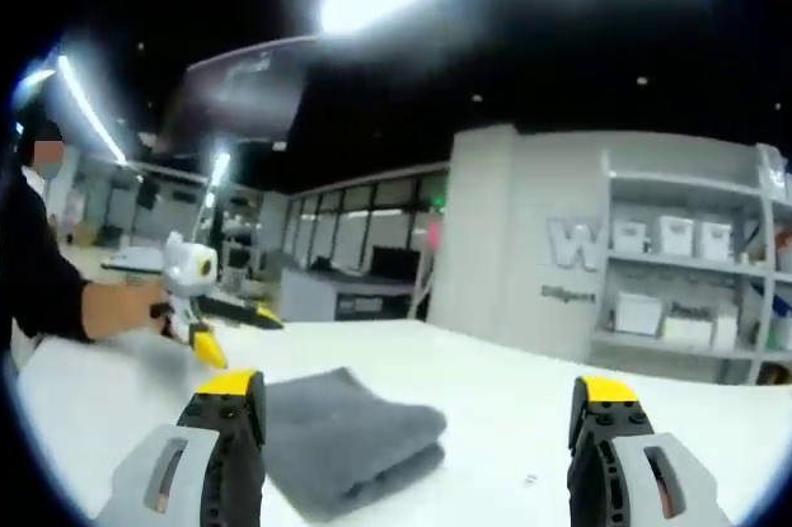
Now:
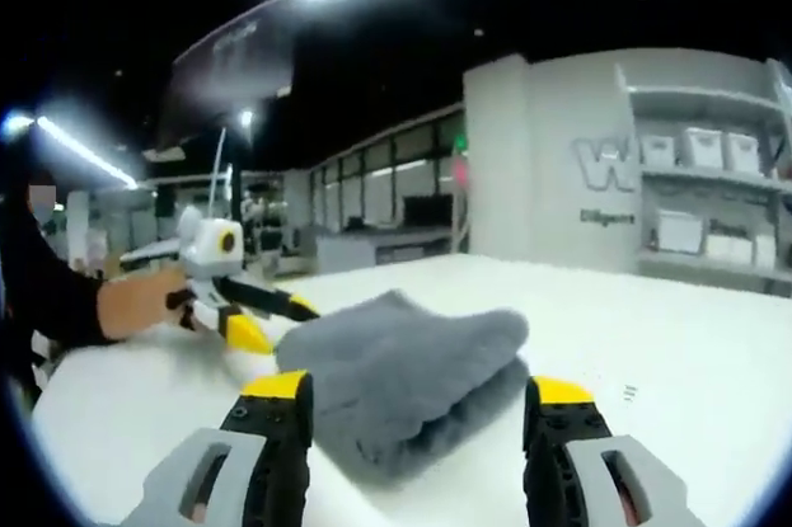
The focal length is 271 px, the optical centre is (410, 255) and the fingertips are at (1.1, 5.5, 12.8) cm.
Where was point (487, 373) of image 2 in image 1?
[409, 453]
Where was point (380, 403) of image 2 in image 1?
[325, 465]
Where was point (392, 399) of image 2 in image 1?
[334, 464]
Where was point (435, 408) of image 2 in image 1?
[365, 472]
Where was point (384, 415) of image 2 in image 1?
[328, 474]
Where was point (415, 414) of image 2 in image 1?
[349, 475]
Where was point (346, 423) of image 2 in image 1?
[299, 473]
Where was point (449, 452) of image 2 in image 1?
[374, 505]
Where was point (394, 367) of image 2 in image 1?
[335, 438]
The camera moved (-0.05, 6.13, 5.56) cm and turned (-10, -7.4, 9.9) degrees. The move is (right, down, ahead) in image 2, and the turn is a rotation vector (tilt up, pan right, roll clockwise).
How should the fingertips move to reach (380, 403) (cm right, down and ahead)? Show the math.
Match in image 1: (325, 465)
Lens distortion: too large to triangulate
Depth by eye ≈ 14.5 cm
Right of the camera ≈ -1.8 cm
Down from the camera ≈ 8.9 cm
Offset = (right, down, depth) - fingertips = (-1.8, 8.9, 14.5) - (1.1, 5.5, 12.8) = (-2.9, 3.4, 1.7) cm
Is that point where the fingertips would close? no
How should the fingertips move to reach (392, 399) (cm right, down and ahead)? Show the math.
Match in image 1: (334, 464)
Lens distortion: too large to triangulate
Depth by eye ≈ 14.7 cm
Right of the camera ≈ -1.1 cm
Down from the camera ≈ 8.7 cm
Offset = (right, down, depth) - fingertips = (-1.1, 8.7, 14.7) - (1.1, 5.5, 12.8) = (-2.2, 3.2, 1.9) cm
Is that point where the fingertips would close? no
